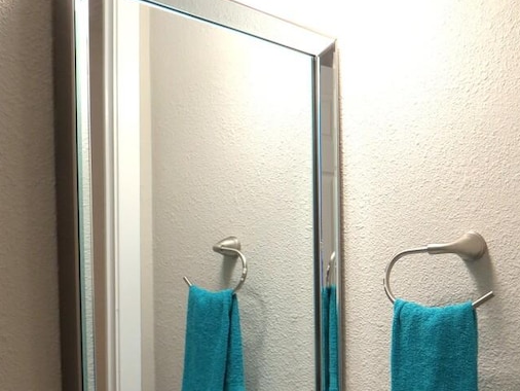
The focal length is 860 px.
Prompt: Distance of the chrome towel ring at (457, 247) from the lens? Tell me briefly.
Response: The chrome towel ring at (457, 247) is at a depth of 140.3 cm.

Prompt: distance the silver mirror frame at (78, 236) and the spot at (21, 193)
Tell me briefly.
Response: distance from the silver mirror frame at (78, 236) to the spot at (21, 193) is roughly 9.3 cm

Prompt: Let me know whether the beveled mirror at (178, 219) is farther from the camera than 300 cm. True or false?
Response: false

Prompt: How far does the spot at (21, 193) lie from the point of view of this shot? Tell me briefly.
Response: The camera sees the spot at (21, 193) at a depth of 113.9 cm.

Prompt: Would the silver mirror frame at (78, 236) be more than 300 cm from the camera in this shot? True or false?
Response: false

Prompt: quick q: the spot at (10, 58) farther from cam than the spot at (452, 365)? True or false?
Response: false

